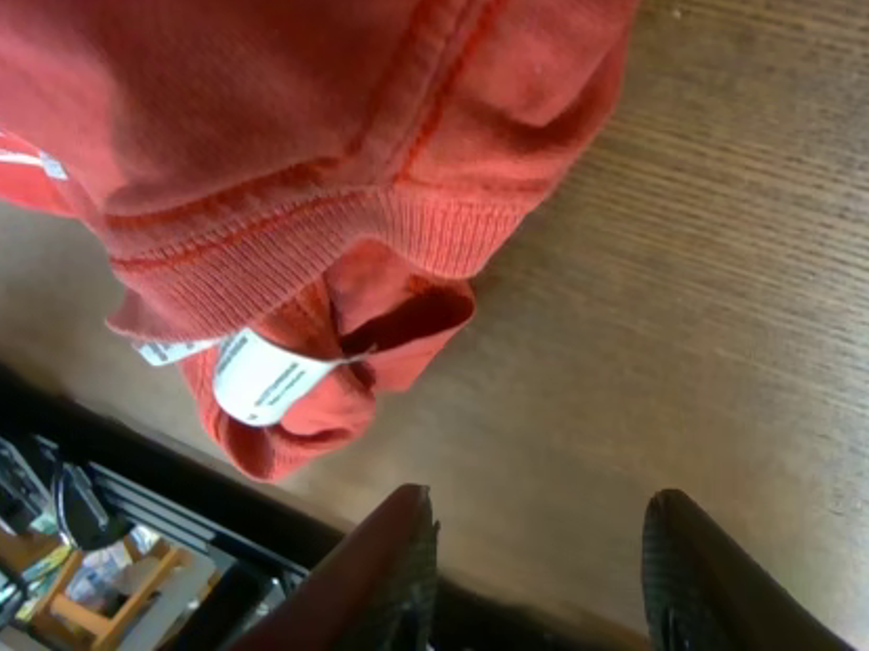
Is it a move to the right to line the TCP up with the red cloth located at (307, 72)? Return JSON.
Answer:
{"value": false}
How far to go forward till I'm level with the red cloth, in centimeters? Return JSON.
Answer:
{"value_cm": 3.8}
